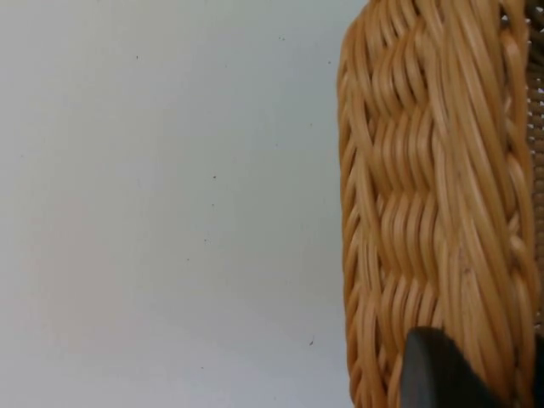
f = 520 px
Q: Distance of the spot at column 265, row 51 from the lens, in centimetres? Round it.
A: Depth: 30 cm.
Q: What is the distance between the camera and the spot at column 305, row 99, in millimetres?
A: Its depth is about 305 mm.
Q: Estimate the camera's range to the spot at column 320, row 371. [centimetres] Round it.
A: I'd say 30 cm.
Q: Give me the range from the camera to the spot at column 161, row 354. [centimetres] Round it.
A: 26 cm, roughly.
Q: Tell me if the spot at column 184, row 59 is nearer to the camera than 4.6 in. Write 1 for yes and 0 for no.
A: 0
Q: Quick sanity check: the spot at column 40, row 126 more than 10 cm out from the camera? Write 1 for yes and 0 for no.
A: 1
